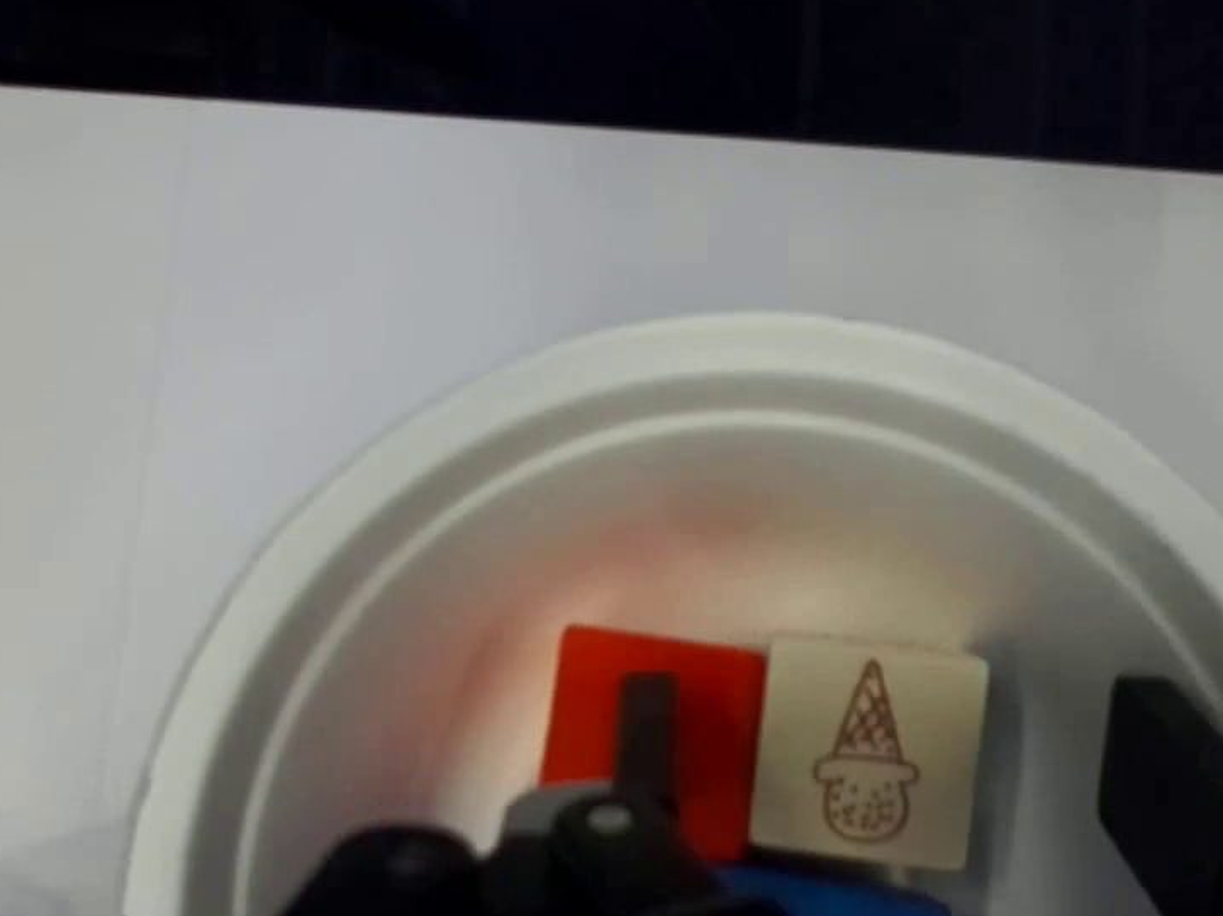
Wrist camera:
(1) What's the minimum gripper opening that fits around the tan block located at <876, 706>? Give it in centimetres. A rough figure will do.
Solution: 3 cm
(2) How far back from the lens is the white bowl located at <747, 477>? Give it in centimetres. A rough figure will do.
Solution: 18 cm
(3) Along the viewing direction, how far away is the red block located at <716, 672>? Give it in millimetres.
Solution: 184 mm
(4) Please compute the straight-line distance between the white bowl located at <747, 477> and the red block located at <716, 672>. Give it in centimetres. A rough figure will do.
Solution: 3 cm
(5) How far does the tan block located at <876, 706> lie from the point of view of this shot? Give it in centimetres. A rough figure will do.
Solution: 18 cm
